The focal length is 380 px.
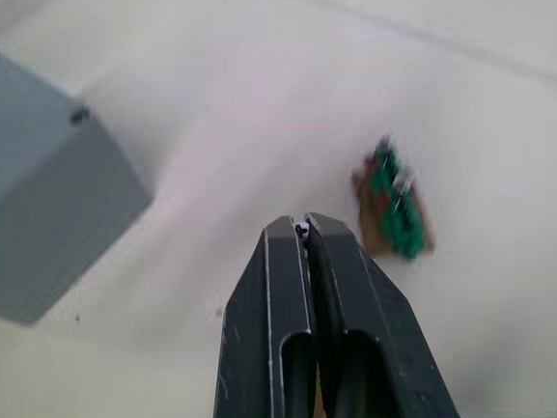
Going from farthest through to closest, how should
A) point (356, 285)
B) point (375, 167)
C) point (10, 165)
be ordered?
point (375, 167), point (10, 165), point (356, 285)

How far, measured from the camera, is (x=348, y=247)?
0.245 feet

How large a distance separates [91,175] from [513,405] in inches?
6.34

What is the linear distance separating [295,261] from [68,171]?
0.318 ft

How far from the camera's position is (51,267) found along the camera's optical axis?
0.468ft

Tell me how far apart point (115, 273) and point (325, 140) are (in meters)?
0.110

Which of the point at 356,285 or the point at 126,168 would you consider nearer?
the point at 356,285

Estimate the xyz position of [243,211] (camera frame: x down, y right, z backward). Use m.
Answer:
(0.001, -0.015, -0.166)

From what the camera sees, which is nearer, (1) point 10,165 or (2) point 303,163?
(1) point 10,165

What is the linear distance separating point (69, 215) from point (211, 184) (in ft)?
0.200

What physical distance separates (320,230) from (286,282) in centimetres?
1.7

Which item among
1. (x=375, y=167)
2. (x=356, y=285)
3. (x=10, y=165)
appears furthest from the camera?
(x=375, y=167)

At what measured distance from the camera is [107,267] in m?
0.159

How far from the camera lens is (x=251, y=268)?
73 millimetres

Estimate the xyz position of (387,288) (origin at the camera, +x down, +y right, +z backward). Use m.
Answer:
(0.014, 0.020, -0.068)

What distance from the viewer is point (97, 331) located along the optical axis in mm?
144

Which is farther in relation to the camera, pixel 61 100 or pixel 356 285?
pixel 61 100

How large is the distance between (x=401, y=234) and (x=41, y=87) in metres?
0.147

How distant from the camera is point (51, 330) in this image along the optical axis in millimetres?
145

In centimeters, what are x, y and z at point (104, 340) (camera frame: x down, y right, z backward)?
(5.1, -6.7, -14.2)

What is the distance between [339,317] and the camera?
62 millimetres

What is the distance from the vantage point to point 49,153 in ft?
0.390

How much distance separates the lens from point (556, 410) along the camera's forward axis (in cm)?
11.6
